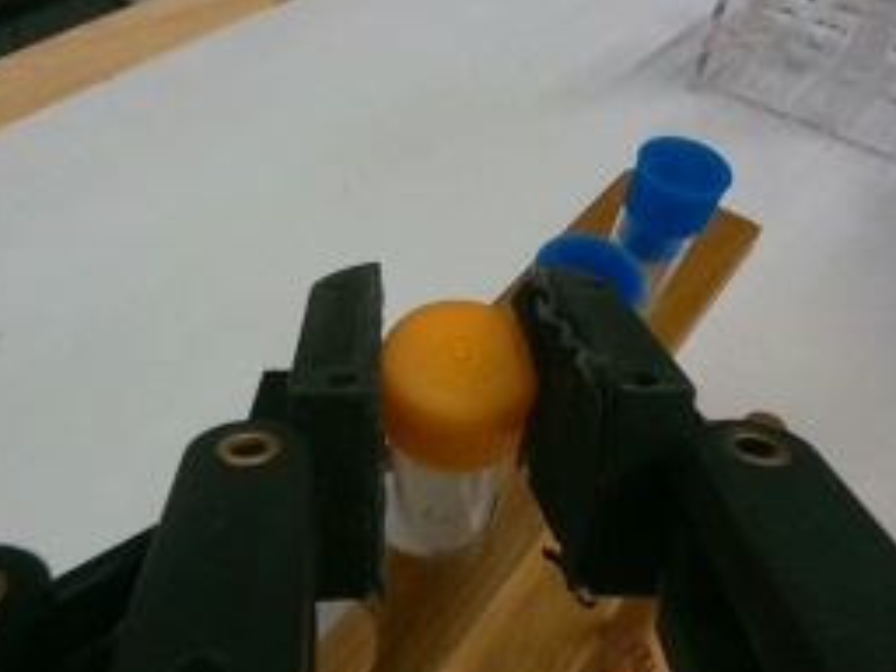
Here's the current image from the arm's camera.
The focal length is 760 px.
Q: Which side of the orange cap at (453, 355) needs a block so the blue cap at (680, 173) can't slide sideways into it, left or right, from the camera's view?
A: right
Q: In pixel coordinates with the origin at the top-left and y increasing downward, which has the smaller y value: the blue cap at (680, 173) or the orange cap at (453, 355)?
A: the blue cap
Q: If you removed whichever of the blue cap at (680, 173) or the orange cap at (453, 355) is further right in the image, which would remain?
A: the orange cap
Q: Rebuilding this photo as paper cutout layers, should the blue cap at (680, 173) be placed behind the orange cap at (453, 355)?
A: yes
